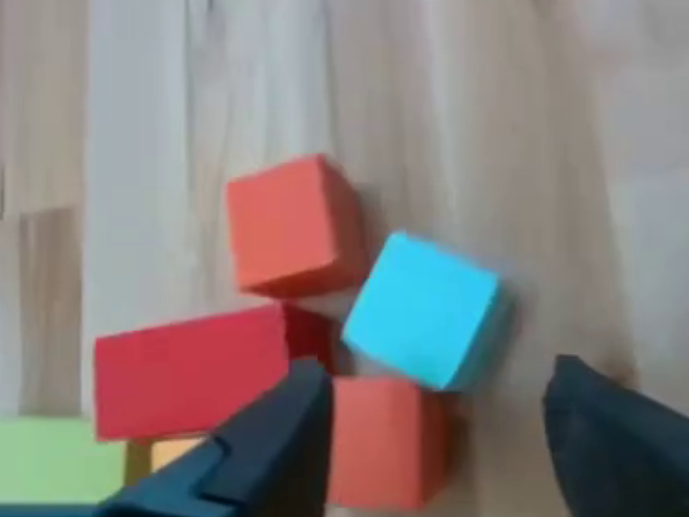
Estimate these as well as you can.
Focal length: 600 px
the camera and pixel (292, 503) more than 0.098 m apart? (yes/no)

no

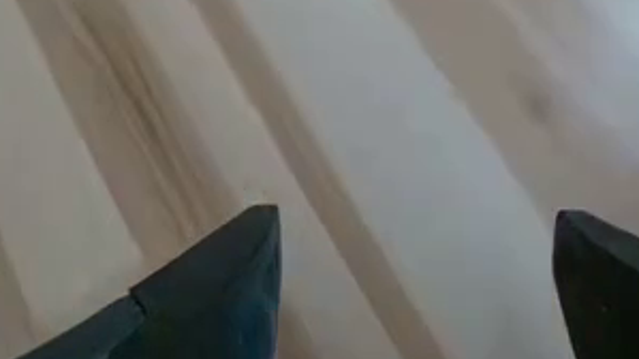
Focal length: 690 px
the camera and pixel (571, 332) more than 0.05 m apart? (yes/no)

yes

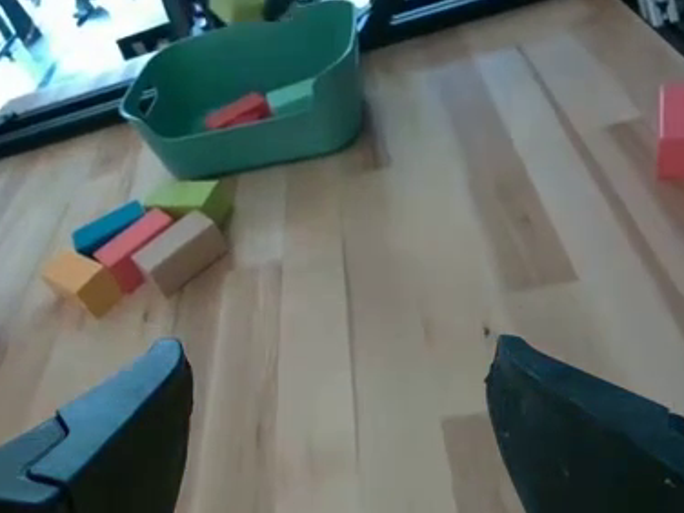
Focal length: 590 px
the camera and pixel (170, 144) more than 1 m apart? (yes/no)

no

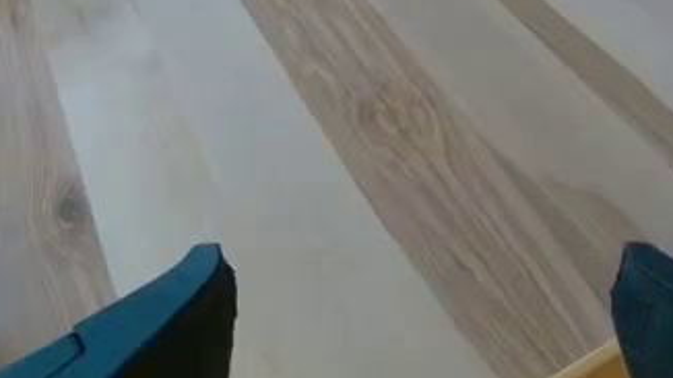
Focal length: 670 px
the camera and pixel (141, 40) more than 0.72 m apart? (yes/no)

no

